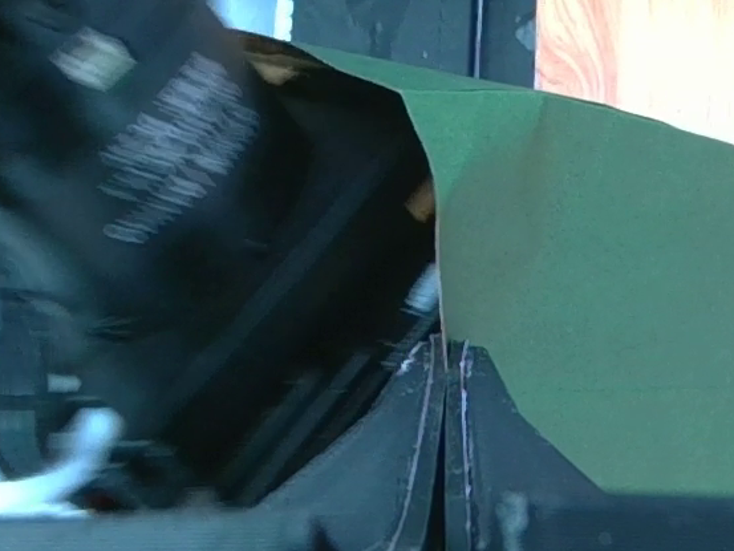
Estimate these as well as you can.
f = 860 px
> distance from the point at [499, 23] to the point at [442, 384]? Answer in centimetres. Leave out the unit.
41.9
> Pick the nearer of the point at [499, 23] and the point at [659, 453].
point at [659, 453]
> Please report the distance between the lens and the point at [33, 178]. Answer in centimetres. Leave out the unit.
12.8
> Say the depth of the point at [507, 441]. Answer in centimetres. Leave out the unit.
9.9
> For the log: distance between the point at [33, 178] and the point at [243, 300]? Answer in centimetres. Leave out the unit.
3.7
